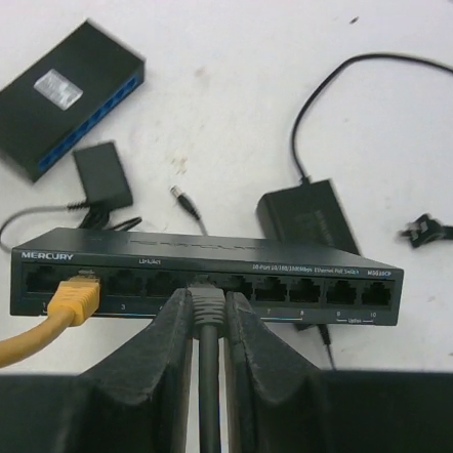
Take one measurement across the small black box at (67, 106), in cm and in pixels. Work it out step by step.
Real size ≈ 6.9 cm
Edge pixels: (32, 67), (88, 129)
Size in pixels = sqrt((88 - 32)^2 + (129 - 67)^2) = 84 px
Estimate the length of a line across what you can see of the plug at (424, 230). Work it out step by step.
Real size ≈ 3.9 cm
Edge pixels: (400, 235), (449, 225)
Size in pixels = sqrt((449 - 400)^2 + (235 - 225)^2) = 50 px
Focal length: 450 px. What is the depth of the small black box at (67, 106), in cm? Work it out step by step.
Distance = focal length * real size / size in pixels = 450 * 6.9 / 84 = 37.0 cm
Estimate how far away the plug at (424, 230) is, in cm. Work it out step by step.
Distance = focal length * real size / size in pixels = 450 * 3.9 / 50 = 35.1 cm
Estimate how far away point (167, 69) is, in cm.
41.2
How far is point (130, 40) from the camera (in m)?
0.418
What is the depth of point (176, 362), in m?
0.088
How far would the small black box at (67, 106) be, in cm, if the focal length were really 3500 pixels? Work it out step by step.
Distance = focal length * real size / size in pixels = 3500 * 6.9 / 84 = 287.5 cm
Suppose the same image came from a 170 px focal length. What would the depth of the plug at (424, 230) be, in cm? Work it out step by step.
Distance = focal length * real size / size in pixels = 170 * 3.9 / 50 = 13.3 cm
